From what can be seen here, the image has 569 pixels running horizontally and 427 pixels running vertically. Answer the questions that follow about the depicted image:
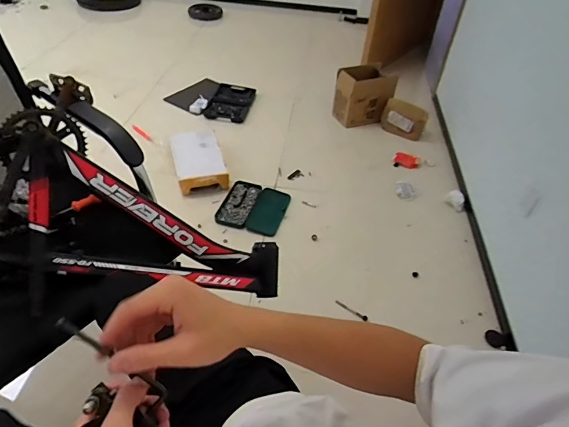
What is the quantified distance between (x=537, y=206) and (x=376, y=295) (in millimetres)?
579

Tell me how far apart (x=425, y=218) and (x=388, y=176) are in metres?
0.253

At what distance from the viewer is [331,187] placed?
5.629 ft

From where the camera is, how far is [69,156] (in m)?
0.791

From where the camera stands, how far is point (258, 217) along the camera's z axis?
1.588 metres

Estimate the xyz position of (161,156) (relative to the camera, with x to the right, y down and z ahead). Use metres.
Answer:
(-0.528, -0.243, 1.801)

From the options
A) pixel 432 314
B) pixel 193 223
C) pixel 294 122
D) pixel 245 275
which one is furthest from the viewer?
pixel 294 122

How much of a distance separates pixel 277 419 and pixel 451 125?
2.012m

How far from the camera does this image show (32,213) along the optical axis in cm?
76.4

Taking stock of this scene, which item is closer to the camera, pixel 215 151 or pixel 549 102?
pixel 549 102

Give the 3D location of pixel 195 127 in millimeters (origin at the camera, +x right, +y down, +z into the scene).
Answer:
(-430, -416, 2024)

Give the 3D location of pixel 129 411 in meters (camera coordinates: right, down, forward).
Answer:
(-0.129, 0.164, 0.347)

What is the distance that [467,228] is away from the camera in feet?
5.232

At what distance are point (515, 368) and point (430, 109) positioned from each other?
213.2 centimetres

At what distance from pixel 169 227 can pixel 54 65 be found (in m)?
2.007

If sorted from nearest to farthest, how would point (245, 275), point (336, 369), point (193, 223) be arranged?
point (336, 369), point (245, 275), point (193, 223)

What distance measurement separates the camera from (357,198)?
170.8 cm

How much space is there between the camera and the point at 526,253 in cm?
127.4

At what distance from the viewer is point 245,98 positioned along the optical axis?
2180mm

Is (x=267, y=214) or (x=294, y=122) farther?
(x=294, y=122)

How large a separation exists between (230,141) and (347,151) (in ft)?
1.907

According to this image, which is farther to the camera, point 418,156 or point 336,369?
point 418,156

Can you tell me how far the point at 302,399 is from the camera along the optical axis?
535mm
